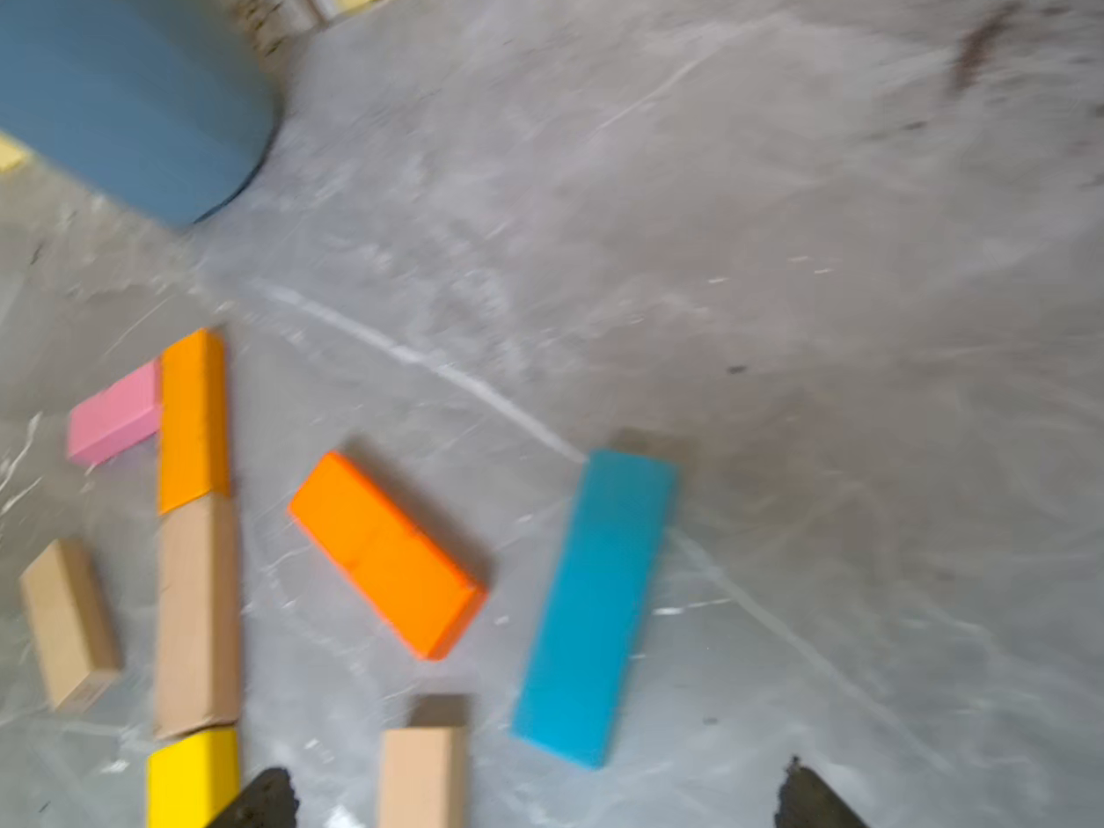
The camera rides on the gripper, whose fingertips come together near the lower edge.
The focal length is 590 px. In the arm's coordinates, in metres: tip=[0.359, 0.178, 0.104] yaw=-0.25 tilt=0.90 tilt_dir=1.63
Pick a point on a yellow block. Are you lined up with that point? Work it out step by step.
Yellow block: at (197, 765)
Going straight down, the gripper lands at: (645, 763)
Offset right in the picture ≈ -0.161 m
Offset up in the picture ≈ -0.005 m
Picture right, in the arm's axes = (cos(yaw), sin(yaw)) = (cos(-0.25), sin(-0.25)) = (0.969, -0.247)
Picture up, in the arm's axes = (-sin(yaw), cos(yaw)) = (0.247, 0.969)
Move = offset right × picture right + offset up × picture up = -0.161 × (0.969, -0.247) + (-0.005) × (0.247, 0.969) = (-0.157, 0.035) m
Target = tip + move = (0.359, 0.178) + (-0.157, 0.035) = (0.202, 0.213) m
Distance to move = √((-0.157)² + 0.035²) = 0.161 m
Lined up (within 0.02 m)? 0.161 ≥ 0.02, so no
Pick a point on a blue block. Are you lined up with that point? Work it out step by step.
Blue block: at (572, 685)
Going straight down, the gripper lands at: (645, 763)
Offset right in the picture ≈ -0.018 m
Offset up in the picture ≈ 0.020 m
Picture right, in the arm's axes = (cos(yaw), sin(yaw)) = (cos(-0.25), sin(-0.25)) = (0.969, -0.247)
Picture up, in the arm's axes = (-sin(yaw), cos(yaw)) = (0.247, 0.969)
Move = offset right × picture right + offset up × picture up = -0.018 × (0.969, -0.247) + 0.020 × (0.247, 0.969) = (-0.013, 0.024) m
Target = tip + move = (0.359, 0.178) + (-0.013, 0.024) = (0.346, 0.202) m
Distance to move = √((-0.013)² + 0.024²) = 0.027 m
Lined up (within 0.02 m)? 0.027 ≥ 0.02, so no
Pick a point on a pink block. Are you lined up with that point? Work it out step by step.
Pink block: at (114, 421)
Going straight down, the gripper lands at: (645, 763)
Offset right in the picture ≈ -0.255 m
Offset up in the picture ≈ 0.140 m
Picture right, in the arm's axes = (cos(yaw), sin(yaw)) = (cos(-0.25), sin(-0.25)) = (0.969, -0.247)
Picture up, in the arm's axes = (-sin(yaw), cos(yaw)) = (0.247, 0.969)
Move = offset right × picture right + offset up × picture up = -0.255 × (0.969, -0.247) + 0.140 × (0.247, 0.969) = (-0.213, 0.199) m
Target = tip + move = (0.359, 0.178) + (-0.213, 0.199) = (0.146, 0.377) m
Distance to move = √((-0.213)² + 0.199²) = 0.291 m
Lined up (within 0.02 m)? 0.291 ≥ 0.02, so no
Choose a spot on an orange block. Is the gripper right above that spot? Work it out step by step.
Orange block: at (396, 564)
Going straight down, the gripper lands at: (645, 763)
Offset right in the picture ≈ -0.082 m
Offset up in the picture ≈ 0.059 m
Picture right, in the arm's axes = (cos(yaw), sin(yaw)) = (cos(-0.25), sin(-0.25)) = (0.969, -0.247)
Picture up, in the arm's axes = (-sin(yaw), cos(yaw)) = (0.247, 0.969)
Move = offset right × picture right + offset up × picture up = -0.082 × (0.969, -0.247) + 0.059 × (0.247, 0.969) = (-0.065, 0.077) m
Target = tip + move = (0.359, 0.178) + (-0.065, 0.077) = (0.294, 0.255) m
Distance to move = √((-0.065)² + 0.077²) = 0.101 m
Lined up (within 0.02 m)? 0.101 ≥ 0.02, so no
